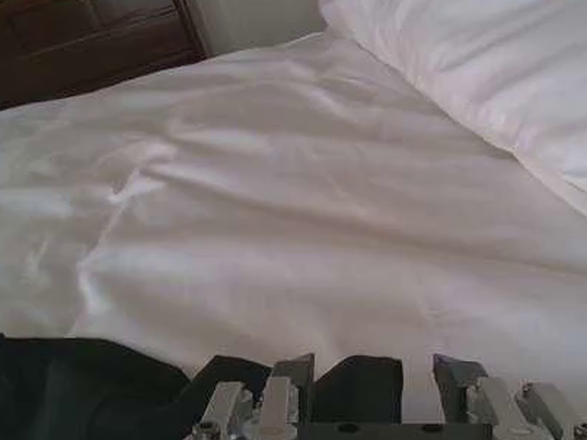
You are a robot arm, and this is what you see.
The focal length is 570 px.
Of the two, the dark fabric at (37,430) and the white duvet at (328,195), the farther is the white duvet.
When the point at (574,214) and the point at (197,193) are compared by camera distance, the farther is the point at (197,193).
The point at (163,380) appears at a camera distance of 336 mm.
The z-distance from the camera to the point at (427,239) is 367 mm.
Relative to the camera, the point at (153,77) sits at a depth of 1313 mm.
